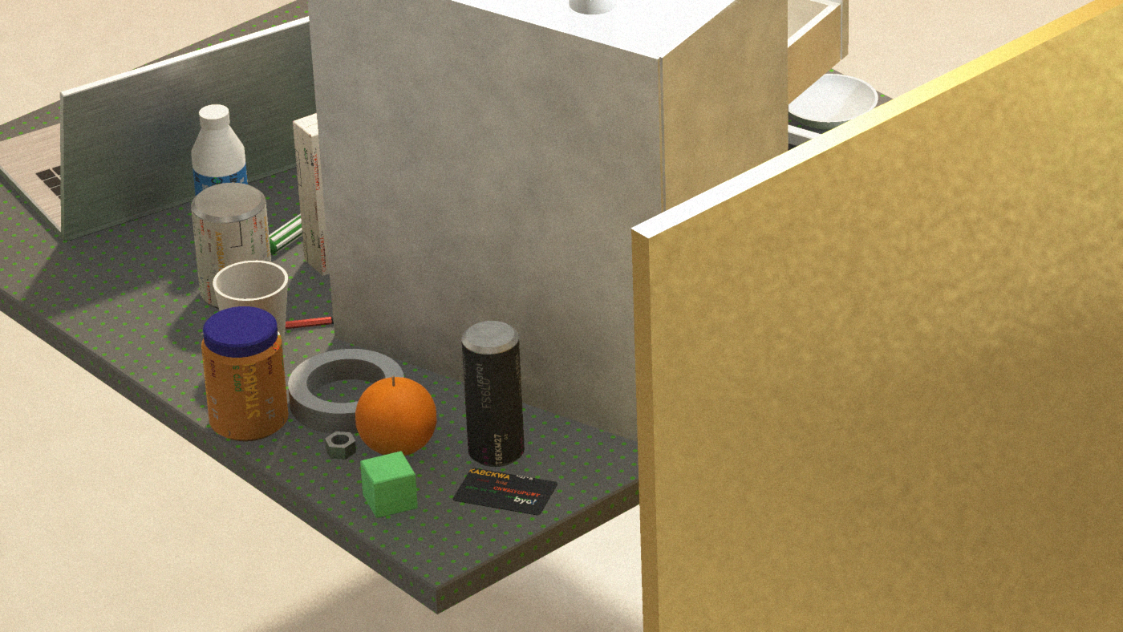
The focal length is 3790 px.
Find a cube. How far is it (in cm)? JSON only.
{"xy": [389, 484], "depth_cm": 346.6}
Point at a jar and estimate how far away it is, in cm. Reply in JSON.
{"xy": [244, 374], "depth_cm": 354.5}
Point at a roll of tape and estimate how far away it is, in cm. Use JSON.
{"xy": [330, 372], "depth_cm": 366.7}
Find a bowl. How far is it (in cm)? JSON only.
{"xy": [833, 102], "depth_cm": 408.9}
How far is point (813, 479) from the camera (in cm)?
316.6
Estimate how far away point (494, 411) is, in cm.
350.5
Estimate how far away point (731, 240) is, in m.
2.969
